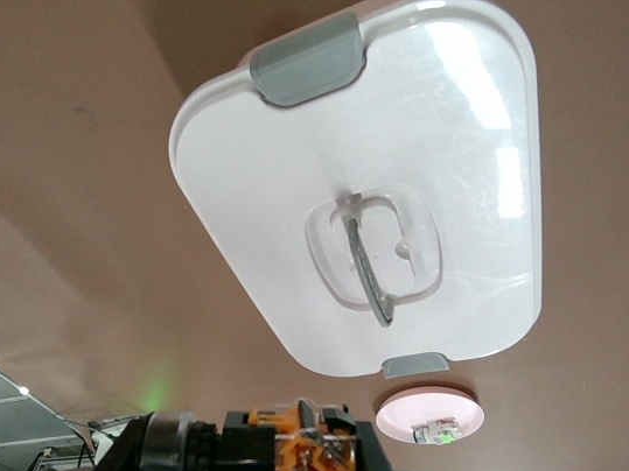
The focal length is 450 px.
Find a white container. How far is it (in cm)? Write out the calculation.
Position in the image: (419, 150)
Endpoints: (199, 215), (538, 165)
Apparent size = sqrt((538 - 199)^2 + (215 - 165)^2) = 343 px
Real size: about 23.5 cm
Depth = focal length * real size / apparent size = 450 * 23.5 / 343 = 30.8 cm
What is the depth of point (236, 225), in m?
0.347
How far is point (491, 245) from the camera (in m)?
0.338
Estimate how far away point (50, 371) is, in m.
0.828
